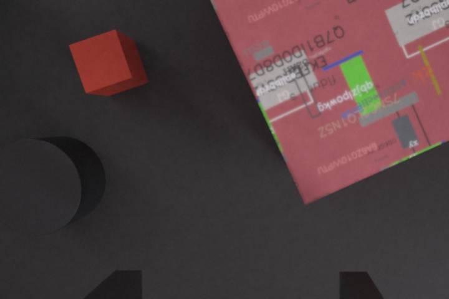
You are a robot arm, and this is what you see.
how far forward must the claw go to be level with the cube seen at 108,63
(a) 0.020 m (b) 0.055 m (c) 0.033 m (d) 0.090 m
c
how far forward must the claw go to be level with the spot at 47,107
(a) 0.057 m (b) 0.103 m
a
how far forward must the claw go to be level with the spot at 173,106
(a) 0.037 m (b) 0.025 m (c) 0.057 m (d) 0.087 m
c
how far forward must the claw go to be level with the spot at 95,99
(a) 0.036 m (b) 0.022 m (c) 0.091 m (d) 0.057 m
d
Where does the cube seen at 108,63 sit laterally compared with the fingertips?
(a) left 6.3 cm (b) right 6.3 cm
a
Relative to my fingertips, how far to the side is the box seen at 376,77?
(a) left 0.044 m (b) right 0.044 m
b
